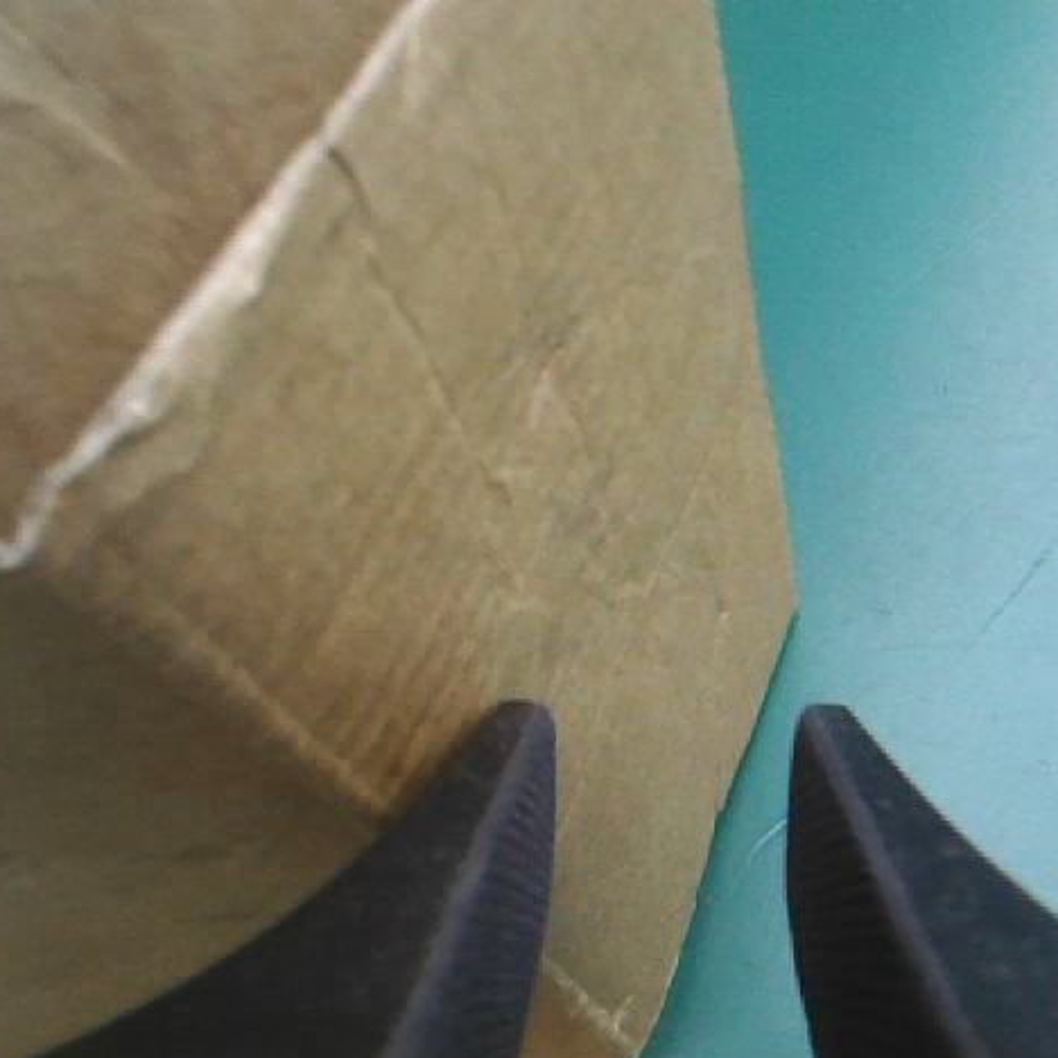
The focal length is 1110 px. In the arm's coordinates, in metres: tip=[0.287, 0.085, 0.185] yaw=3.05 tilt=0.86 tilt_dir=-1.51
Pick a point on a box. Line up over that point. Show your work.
Box: at (392, 453)
Spot straight below the gripper: (760, 924)
Offset right in the picture ≈ -0.016 m
Offset up in the picture ≈ 0.016 m
Picture right, in the arm's axes = (cos(yaw), sin(yaw)) = (cos(3.05), sin(3.05)) = (-0.996, 0.091)
Picture up, in the arm's axes = (-sin(yaw), cos(yaw)) = (-0.091, -0.996)
Move = offset right × picture right + offset up × picture up = -0.016 × (-0.996, 0.091) + 0.016 × (-0.091, -0.996) = (0.014, -0.017) m
New position = tip + move = (0.287, 0.085) + (0.014, -0.017) = (0.301, 0.068) m
Length of the move = √(0.014² + (-0.017)²) = 0.022 m
Lined up before moving (within 0.02 m)? 0.022 ≥ 0.02, so no
